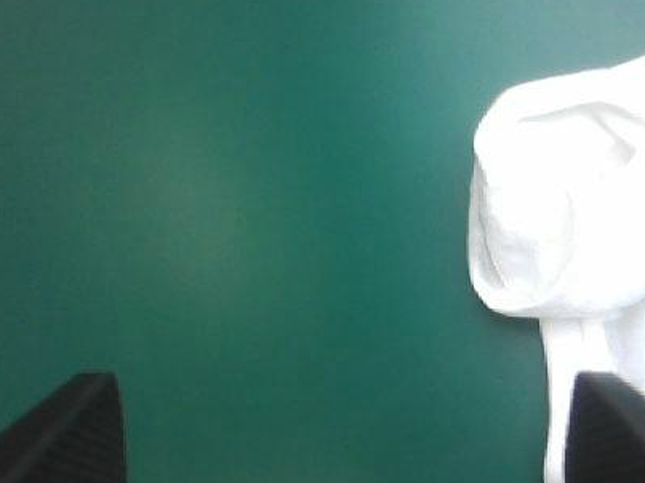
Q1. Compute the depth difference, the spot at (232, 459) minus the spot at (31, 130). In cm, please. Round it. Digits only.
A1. -11

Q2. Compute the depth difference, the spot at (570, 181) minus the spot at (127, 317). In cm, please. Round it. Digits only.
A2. -8

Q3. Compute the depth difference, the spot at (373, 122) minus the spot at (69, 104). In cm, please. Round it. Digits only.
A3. -8

